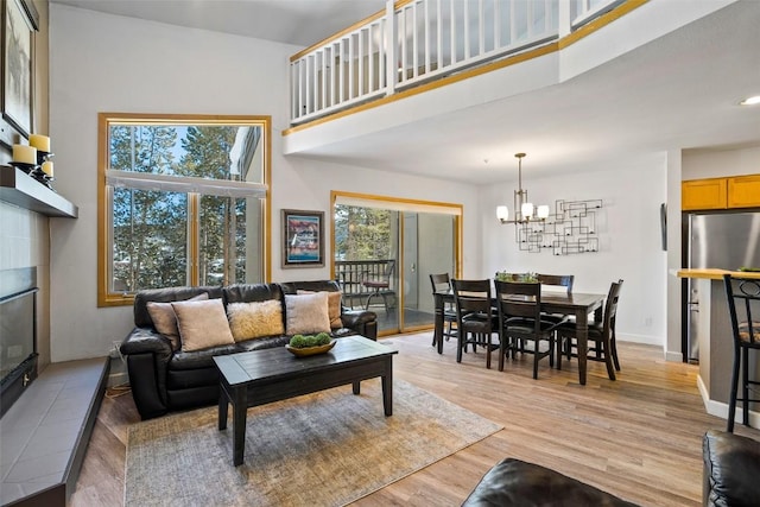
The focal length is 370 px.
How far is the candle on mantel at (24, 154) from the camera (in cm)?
243.2
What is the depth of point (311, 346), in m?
2.680
